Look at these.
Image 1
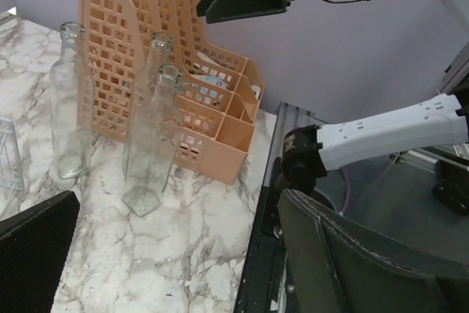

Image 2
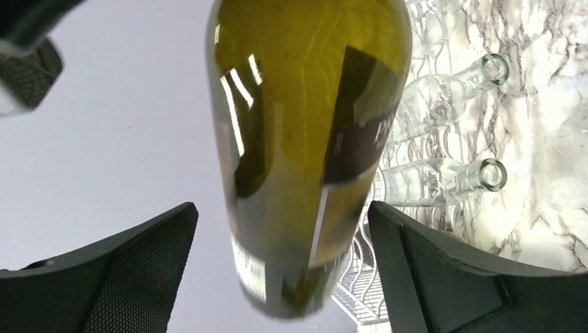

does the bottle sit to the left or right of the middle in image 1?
left
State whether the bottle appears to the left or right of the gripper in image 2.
right
